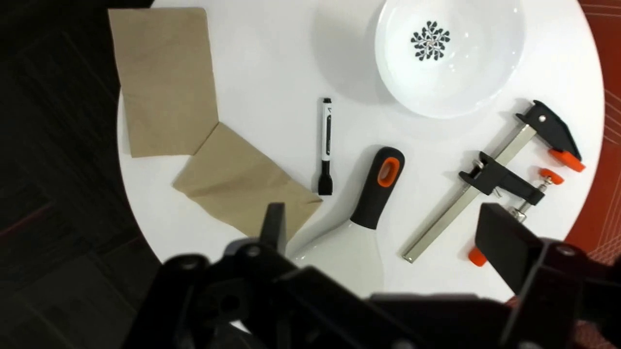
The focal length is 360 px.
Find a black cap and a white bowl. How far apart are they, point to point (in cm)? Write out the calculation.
Black cap: pixel (325, 183), depth: about 45.4 cm
White bowl: pixel (461, 72), depth: about 41.2 cm
Gap across the image: about 20.2 cm
Depth gap = 45.4 - 41.2 = 4.2 cm
Distance = sqrt(gap across the image^2 + depth gap^2) = sqrt(20.2^2 + 4.2^2) = 20.6 cm
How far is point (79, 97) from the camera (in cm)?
104.1
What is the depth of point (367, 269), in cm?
48.3
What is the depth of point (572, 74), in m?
0.433
